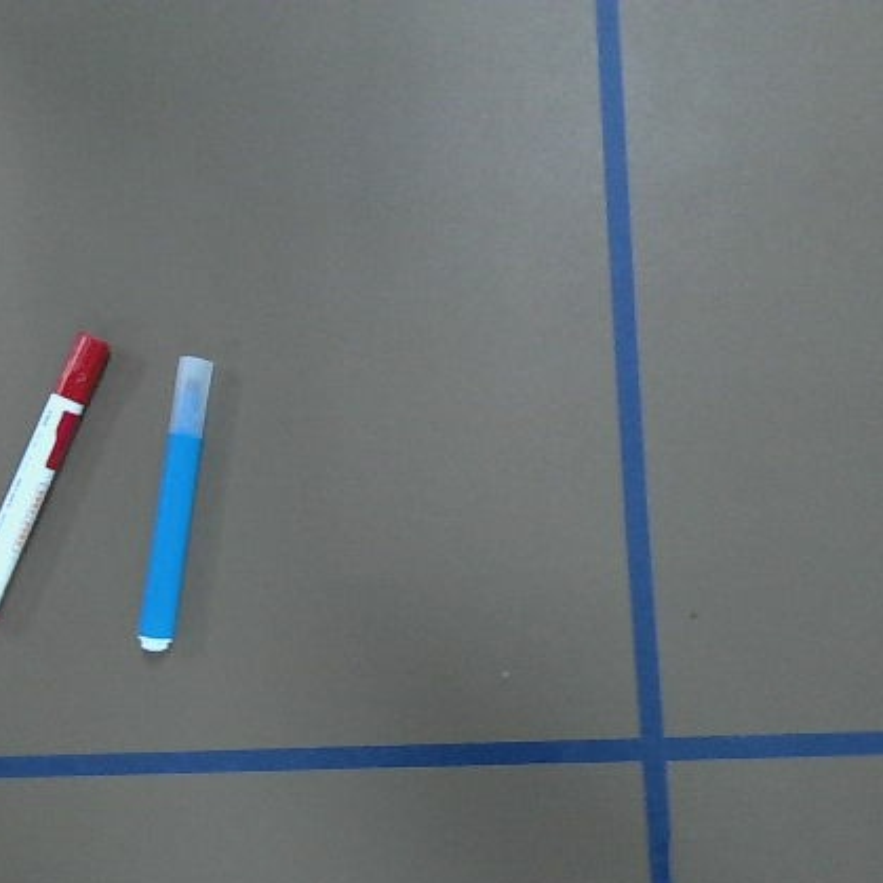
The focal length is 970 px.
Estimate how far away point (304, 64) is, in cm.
44.7
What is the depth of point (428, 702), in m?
0.43
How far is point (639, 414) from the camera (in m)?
0.42
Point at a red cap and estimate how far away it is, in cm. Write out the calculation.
Pixel: (87, 363)
Edge pixels: (70, 399), (96, 339)
Apparent span = √((96 − 70)² + (399 − 339)²) = 65 px
True span ≈ 3.0 cm
Depth = focal length × true span / apparent span = 970 × 3.0 / 65 = 44.8 cm
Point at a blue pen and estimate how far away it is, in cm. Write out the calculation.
Pixel: (157, 631)
Edge pixels: (154, 649), (197, 359)
Apparent span = √((197 − 154)² + (649 − 359)²) = 293 px
True span ≈ 13.1 cm
Depth = focal length × true span / apparent span = 970 × 13.1 / 293 = 43.4 cm
